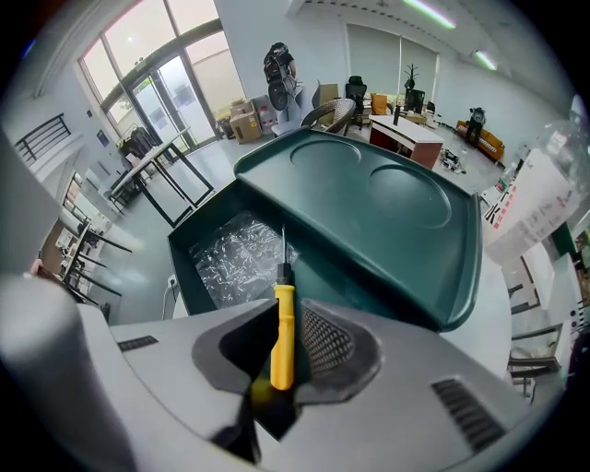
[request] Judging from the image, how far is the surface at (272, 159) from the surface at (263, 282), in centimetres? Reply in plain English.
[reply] 14.3 cm
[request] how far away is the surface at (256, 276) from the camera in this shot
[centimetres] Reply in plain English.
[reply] Roughly 14.4 cm.
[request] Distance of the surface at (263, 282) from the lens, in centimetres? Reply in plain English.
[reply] Looks like 14.0 cm.
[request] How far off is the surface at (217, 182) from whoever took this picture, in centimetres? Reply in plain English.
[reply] Close to 171.1 cm.
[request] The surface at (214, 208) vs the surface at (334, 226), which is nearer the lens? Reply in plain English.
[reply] It looks like the surface at (334, 226) is nearer.
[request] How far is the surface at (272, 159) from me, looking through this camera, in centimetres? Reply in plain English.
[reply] 15.8 cm from the camera.
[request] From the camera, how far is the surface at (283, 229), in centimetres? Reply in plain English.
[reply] That's 16.5 cm.
